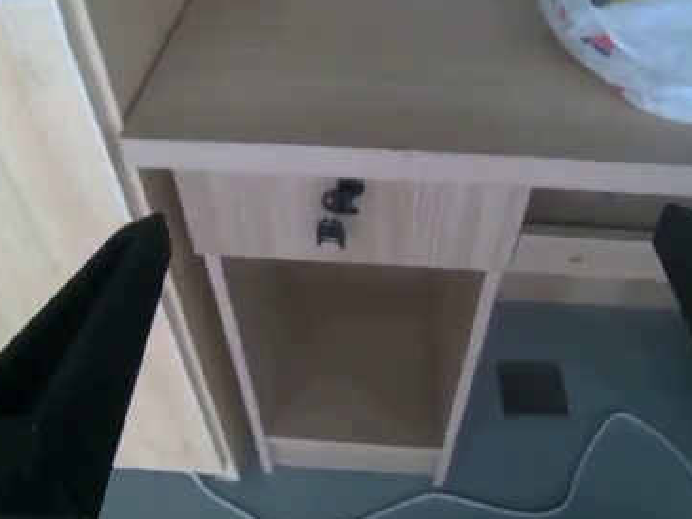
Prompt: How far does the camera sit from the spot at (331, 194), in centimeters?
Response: Seen from the camera, the spot at (331, 194) lies at a depth of 47.9cm.

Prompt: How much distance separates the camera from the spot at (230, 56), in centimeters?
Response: In camera coordinates, the spot at (230, 56) has a depth of 51.4cm.

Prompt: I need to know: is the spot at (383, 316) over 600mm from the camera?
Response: Yes.

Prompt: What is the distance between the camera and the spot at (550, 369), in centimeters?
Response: Looking through the camera, the spot at (550, 369) is about 107.8cm away.

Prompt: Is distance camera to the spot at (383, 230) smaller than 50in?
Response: Yes.

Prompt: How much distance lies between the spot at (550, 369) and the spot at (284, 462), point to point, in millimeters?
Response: The actual distance between the spot at (550, 369) and the spot at (284, 462) is close to 486mm.

